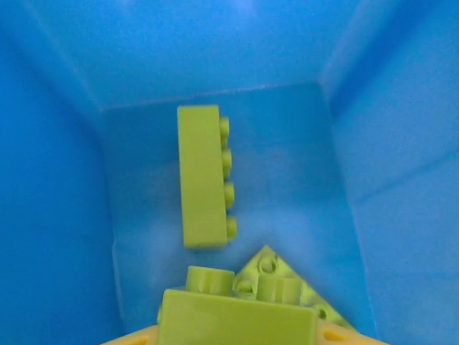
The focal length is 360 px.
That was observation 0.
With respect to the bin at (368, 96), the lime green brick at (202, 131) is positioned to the left in the frame.
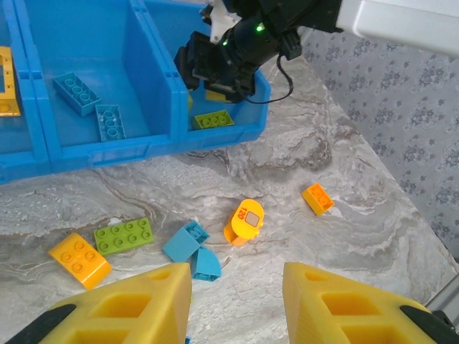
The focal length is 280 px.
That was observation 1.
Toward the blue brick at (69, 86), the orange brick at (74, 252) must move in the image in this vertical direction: up.
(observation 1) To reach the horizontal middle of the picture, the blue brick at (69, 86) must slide right.
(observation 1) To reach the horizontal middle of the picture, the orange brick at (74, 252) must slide right.
